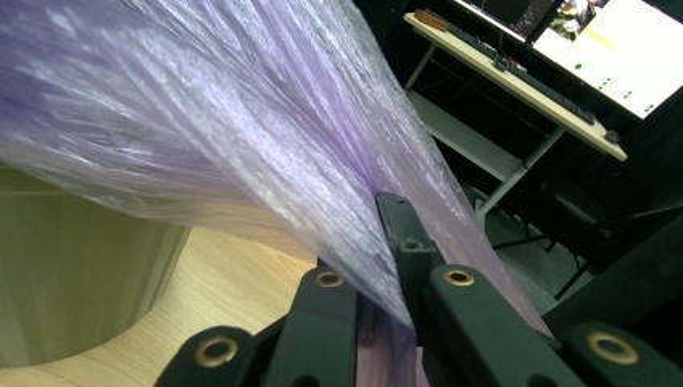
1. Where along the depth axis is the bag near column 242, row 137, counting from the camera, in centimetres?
It's roughly 8.5 cm from the lens.
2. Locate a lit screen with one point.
column 612, row 49
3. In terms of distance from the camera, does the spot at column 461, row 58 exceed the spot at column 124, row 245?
yes
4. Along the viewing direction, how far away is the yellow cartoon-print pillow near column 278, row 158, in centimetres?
I can't spot any yellow cartoon-print pillow.
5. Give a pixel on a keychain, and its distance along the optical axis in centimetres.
This photo doesn't show any keychain.
